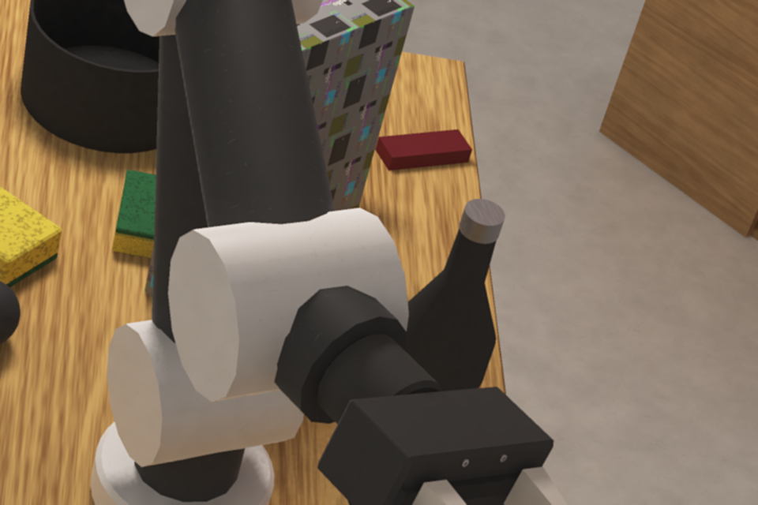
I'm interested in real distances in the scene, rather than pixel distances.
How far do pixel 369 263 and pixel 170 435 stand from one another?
30.6cm

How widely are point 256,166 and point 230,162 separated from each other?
0.019 m

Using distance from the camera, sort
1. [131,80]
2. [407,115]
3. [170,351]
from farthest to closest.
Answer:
[407,115], [131,80], [170,351]

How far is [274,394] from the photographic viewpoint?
1.634 m

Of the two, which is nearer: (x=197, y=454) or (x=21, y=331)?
(x=197, y=454)

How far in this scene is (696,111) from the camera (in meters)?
3.340

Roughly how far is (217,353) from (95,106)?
0.707 m

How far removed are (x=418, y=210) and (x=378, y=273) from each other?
0.722 meters

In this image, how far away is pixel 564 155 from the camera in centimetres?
342.5

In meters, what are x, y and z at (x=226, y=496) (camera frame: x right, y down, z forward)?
(-0.117, 0.186, 1.701)

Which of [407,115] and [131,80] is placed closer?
[131,80]

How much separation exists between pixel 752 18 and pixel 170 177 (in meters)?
1.796

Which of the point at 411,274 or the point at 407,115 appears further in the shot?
the point at 407,115

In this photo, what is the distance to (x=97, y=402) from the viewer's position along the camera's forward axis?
1798 mm

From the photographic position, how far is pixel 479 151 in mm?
3382

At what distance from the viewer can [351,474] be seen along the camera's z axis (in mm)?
1265

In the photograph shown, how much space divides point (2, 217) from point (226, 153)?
531 millimetres

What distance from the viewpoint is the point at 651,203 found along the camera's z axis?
11.084ft

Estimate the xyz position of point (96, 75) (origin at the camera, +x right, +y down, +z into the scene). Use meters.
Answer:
(-0.252, -0.158, 1.990)

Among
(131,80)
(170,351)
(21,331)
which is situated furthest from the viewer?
(131,80)

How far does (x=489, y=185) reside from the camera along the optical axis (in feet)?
10.898

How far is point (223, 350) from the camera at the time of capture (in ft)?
4.408

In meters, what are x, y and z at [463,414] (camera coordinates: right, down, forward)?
(0.050, 0.095, 1.307)
